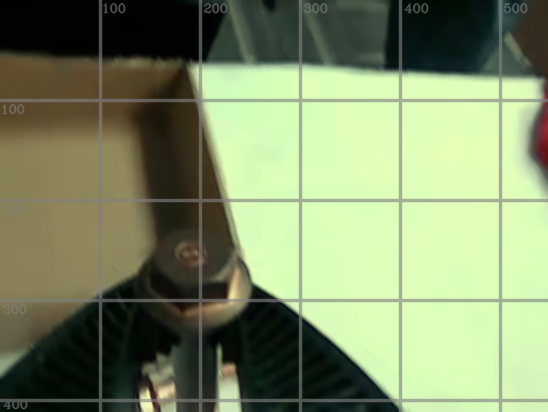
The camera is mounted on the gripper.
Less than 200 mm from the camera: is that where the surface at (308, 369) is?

Yes

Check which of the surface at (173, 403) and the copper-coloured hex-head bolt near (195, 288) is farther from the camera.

surface at (173, 403)

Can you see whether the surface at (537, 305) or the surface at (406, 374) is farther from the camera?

surface at (537, 305)

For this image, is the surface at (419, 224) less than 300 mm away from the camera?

No

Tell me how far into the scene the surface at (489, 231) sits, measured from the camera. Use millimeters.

461

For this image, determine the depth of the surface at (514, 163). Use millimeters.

516

